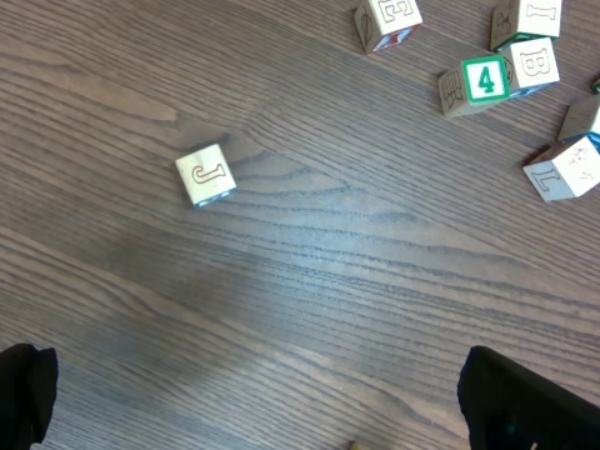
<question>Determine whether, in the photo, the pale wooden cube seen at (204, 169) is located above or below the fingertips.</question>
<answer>Above</answer>
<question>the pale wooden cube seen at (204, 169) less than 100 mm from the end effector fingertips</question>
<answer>No</answer>
